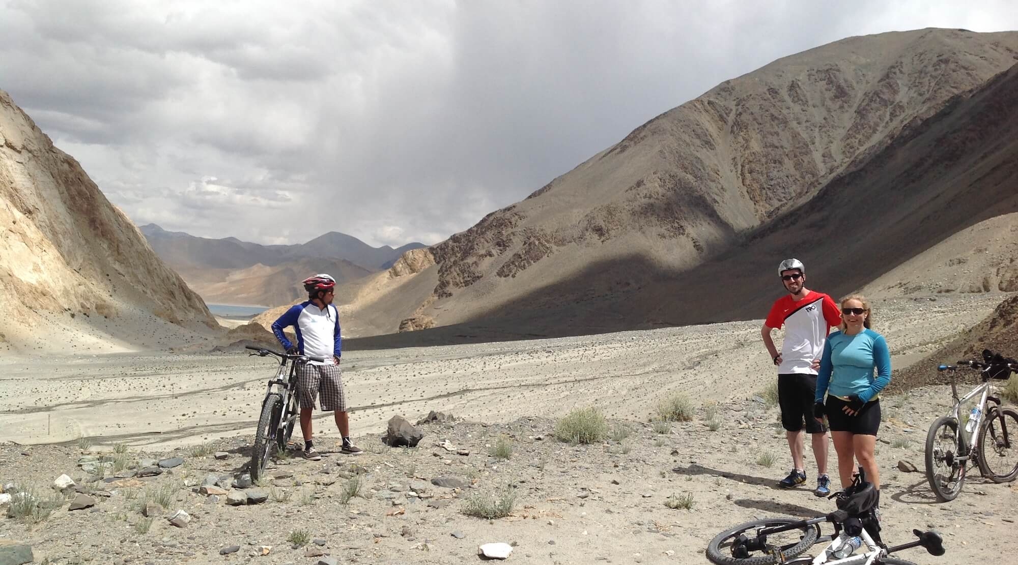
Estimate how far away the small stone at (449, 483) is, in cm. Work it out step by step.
Endpoints: (430, 481), (467, 483)
Physical size ≈ 33.2 cm
Apparent size = √((467 - 430)² + (483 - 481)²) = 37 px
Focal length ≈ 740 px
Depth = focal length · physical size / apparent size = 740 · 33.2 / 37 = 664.0 cm
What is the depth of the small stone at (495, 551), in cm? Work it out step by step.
Endpoints: (478, 549), (512, 550)
Physical size ≈ 23.5 cm
Apparent size = √((512 - 478)² + (550 - 549)²) = 34 px
Depth = focal length · physical size / apparent size = 740 · 23.5 / 34 = 511.5 cm
